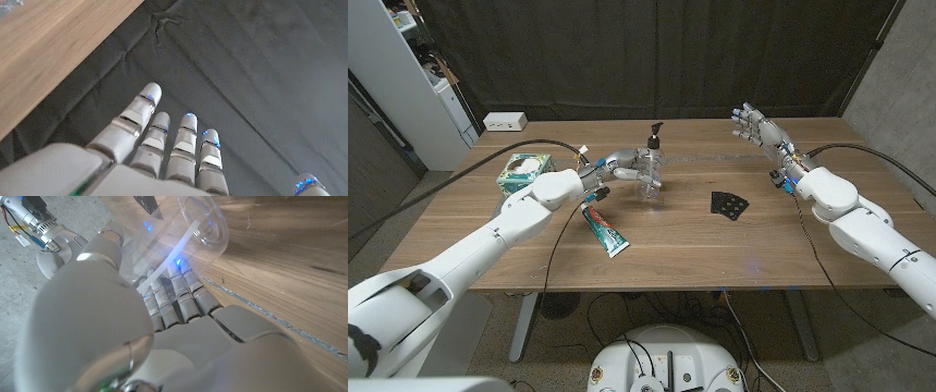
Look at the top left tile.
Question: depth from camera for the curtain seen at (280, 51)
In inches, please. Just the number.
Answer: 27.3

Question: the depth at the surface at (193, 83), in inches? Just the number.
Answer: 23.9

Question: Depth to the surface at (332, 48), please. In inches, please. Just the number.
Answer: 29.3

